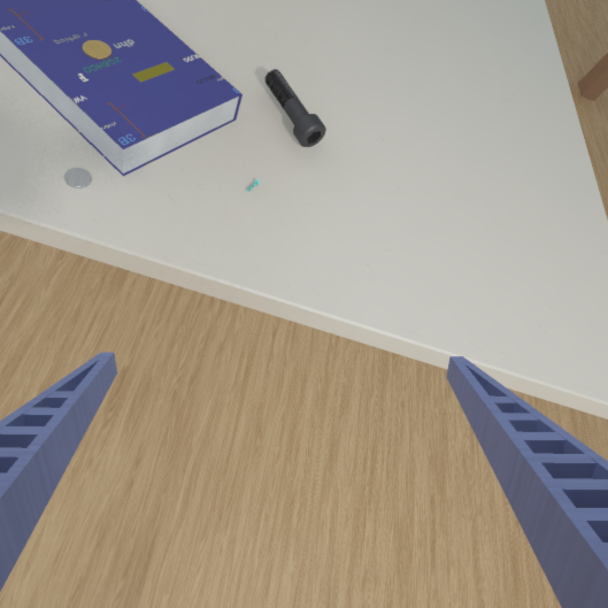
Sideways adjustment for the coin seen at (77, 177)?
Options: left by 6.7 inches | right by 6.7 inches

left by 6.7 inches

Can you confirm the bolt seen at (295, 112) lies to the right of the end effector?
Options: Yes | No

Yes

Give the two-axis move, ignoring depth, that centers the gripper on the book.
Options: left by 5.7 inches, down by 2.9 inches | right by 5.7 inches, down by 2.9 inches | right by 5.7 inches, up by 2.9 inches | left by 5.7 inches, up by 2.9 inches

left by 5.7 inches, up by 2.9 inches

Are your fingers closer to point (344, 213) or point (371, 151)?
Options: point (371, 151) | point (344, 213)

point (344, 213)

